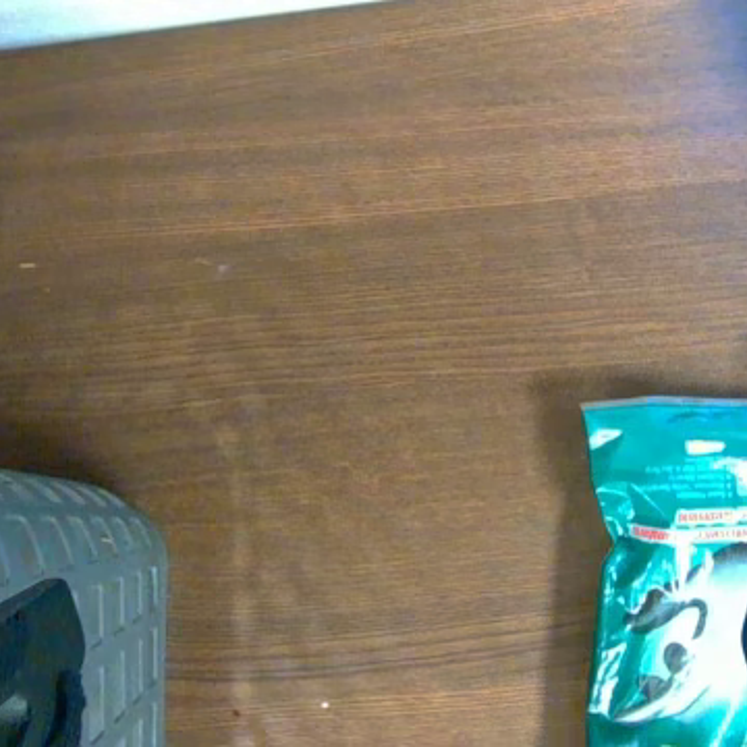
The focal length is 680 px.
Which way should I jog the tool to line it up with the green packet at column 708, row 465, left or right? right
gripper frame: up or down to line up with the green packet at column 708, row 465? down
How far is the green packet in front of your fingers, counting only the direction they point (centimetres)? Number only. 22.3
